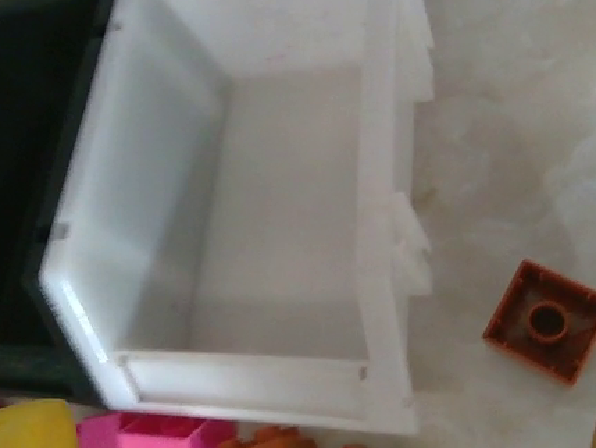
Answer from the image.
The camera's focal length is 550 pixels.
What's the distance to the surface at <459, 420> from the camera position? 196 mm
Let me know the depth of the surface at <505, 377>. 195 mm
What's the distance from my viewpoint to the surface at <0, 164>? 313 mm
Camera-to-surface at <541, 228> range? 208 mm
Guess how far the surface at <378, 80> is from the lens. 170 mm
